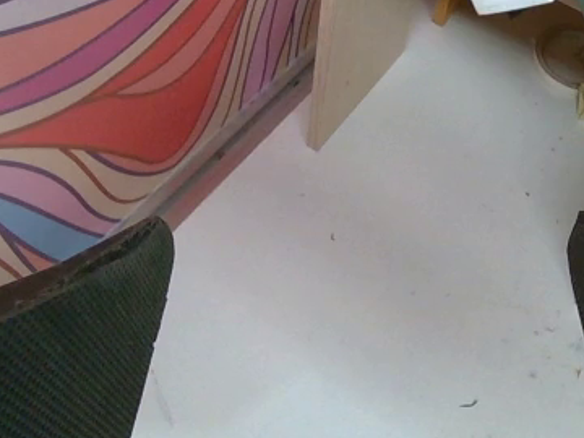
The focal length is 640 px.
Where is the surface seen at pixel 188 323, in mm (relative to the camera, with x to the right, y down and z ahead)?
(-70, 71, 463)

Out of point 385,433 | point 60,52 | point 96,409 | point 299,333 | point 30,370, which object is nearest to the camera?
point 30,370

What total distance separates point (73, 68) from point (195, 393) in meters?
0.220

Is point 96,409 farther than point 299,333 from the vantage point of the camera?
No

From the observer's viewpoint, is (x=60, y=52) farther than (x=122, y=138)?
No

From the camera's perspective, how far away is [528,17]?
62.9 centimetres

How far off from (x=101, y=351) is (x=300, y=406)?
0.336 meters

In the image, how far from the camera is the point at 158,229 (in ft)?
0.480

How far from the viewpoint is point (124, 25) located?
0.415m

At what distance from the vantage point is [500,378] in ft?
1.467

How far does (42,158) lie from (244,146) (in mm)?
179

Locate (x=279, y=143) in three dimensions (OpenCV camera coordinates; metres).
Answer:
(-0.010, -0.064, 0.540)

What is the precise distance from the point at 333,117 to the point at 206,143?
13.8 cm

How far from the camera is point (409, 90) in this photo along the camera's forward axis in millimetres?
574

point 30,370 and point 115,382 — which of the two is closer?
point 30,370

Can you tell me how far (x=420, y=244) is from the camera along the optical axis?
49.7 cm

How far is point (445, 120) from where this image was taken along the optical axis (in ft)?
1.833

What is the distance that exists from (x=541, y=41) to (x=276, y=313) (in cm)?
38.6

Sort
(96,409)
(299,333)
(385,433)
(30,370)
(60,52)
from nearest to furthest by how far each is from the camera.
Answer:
(30,370) → (96,409) → (60,52) → (385,433) → (299,333)

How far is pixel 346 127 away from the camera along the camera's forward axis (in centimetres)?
55.1

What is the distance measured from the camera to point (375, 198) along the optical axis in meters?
0.516

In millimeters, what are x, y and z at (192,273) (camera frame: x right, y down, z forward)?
(-71, 38, 481)
